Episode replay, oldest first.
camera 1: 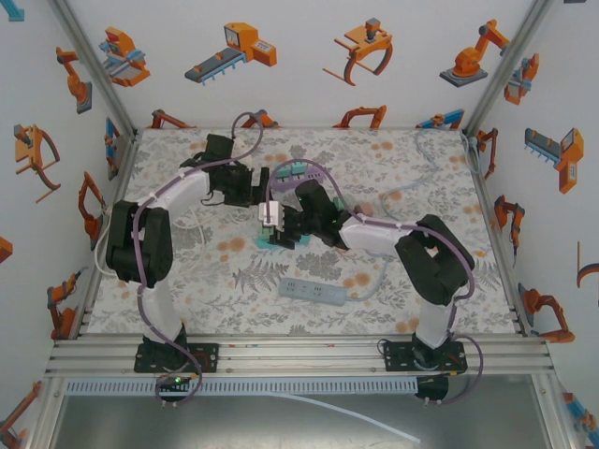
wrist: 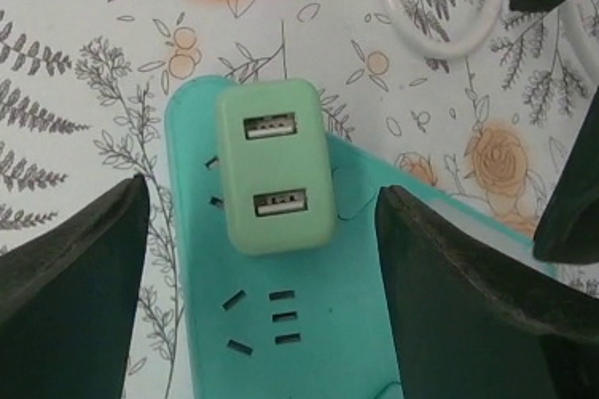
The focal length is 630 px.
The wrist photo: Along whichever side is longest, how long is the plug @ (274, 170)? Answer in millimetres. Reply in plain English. Somewhere around 40 millimetres.
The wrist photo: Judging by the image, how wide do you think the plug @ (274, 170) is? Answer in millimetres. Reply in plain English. Around 26 millimetres across.
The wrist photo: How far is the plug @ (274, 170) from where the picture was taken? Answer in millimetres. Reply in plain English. About 146 millimetres from the camera.
